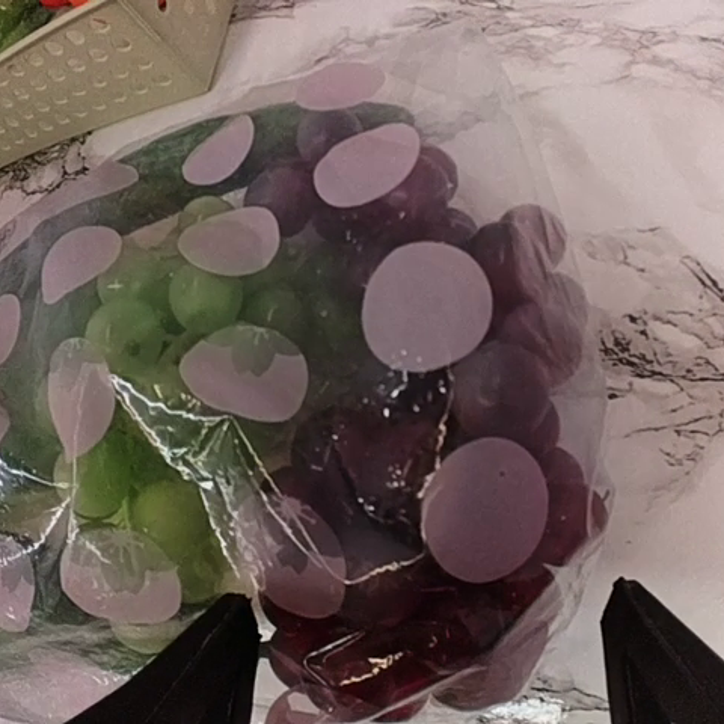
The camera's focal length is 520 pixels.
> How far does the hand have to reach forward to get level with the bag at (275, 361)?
2.5 cm.
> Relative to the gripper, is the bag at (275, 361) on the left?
Yep.
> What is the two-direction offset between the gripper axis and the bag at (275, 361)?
Left by 3.0 cm, up by 4.4 cm.
